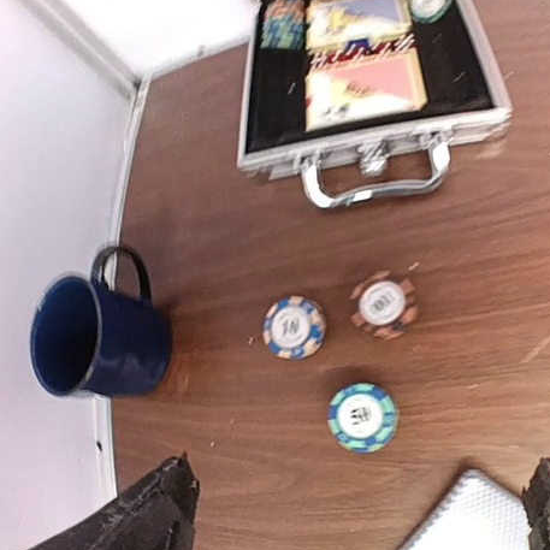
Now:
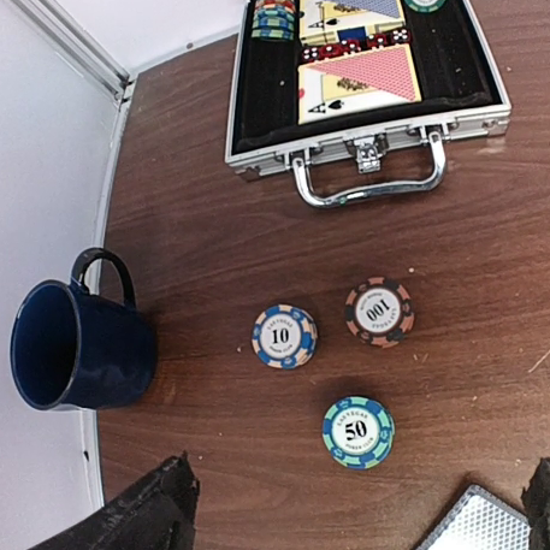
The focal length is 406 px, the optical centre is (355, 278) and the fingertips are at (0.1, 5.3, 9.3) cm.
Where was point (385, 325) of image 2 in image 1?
[388, 317]
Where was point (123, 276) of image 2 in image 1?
[139, 270]
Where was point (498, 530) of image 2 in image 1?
[495, 512]
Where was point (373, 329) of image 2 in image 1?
[376, 321]
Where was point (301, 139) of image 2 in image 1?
[311, 139]
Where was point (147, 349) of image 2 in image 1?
[162, 340]
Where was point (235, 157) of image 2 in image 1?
[247, 159]
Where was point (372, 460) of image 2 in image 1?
[375, 444]
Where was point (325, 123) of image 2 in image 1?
[333, 128]
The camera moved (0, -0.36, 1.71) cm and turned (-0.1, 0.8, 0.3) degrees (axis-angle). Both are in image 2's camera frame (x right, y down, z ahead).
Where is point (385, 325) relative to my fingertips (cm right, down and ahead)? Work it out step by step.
In image 1: (388, 317)
Lens distortion: too large to triangulate
Estimated depth ≈ 23.5 cm
Right of the camera = (x - centre x) × depth / focal length = (385 - 355) × 23.5 / 406 = 1.7 cm
Down from the camera = (y - centre y) × depth / focal length = (325 - 278) × 23.5 / 406 = 2.7 cm
From the fingertips = (right, down, depth) - fingertips = (1.7, 2.7, 23.5) - (0.1, 5.3, 9.3) = (1.6, -2.6, 14.2) cm
Would the fingertips close on that exact spot? no
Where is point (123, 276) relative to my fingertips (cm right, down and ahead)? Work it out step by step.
In image 1: (139, 270)
Lens distortion: too large to triangulate
Estimated depth ≈ 26.8 cm
Right of the camera ≈ -17.3 cm
Down from the camera ≈ -0.1 cm
From the fingertips = (right, down, depth) - fingertips = (-17.3, -0.1, 26.8) - (0.1, 5.3, 9.3) = (-17.4, -5.4, 17.5) cm
Would the fingertips close on that exact spot? no
